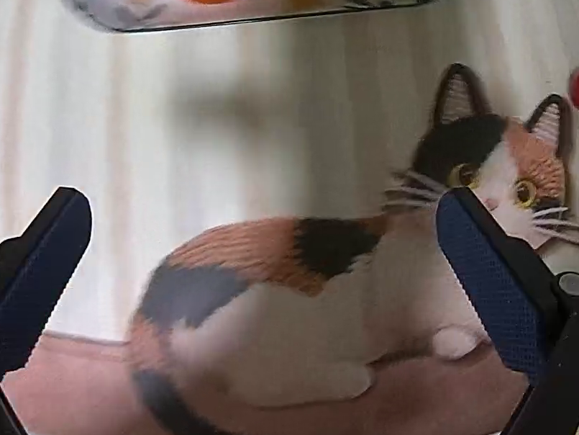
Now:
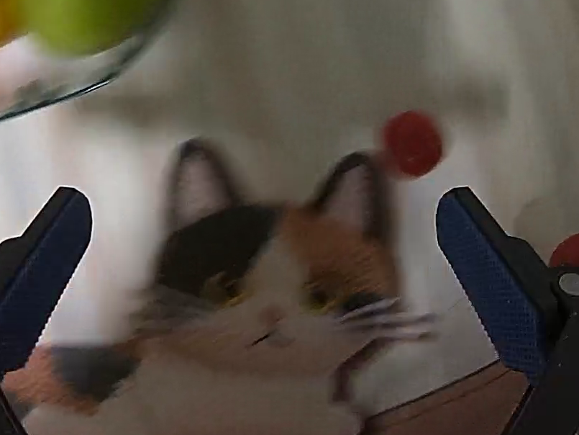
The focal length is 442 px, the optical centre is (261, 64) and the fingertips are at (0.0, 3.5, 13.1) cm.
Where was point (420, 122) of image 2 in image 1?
out of view
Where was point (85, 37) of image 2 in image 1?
out of view
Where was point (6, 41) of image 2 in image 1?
out of view
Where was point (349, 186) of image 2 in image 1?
[549, 116]
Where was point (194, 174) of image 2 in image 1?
[454, 89]
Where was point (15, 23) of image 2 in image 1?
out of view
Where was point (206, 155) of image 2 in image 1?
[463, 77]
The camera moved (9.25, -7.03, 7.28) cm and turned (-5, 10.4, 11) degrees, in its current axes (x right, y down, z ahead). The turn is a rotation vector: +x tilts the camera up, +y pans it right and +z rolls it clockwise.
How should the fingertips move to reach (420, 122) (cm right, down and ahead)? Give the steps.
Same point in image 1: out of view, so can't triangulate
Estimated depth: about 16.3 cm
Right of the camera: about 6.2 cm
Down from the camera: about 2.3 cm
Offset = (right, down, depth) - fingertips = (6.2, 2.3, 16.3) - (0.0, 3.5, 13.1) = (6.2, -1.2, 3.2) cm
Between the fingers? no
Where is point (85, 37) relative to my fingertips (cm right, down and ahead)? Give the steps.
Same point in image 1: out of view, so can't triangulate
Estimated depth: about 14.1 cm
Right of the camera: about -5.9 cm
Down from the camera: about -0.9 cm
Offset = (right, down, depth) - fingertips = (-5.9, -0.9, 14.1) - (0.0, 3.5, 13.1) = (-5.9, -4.4, 1.0) cm
Between the fingers? no
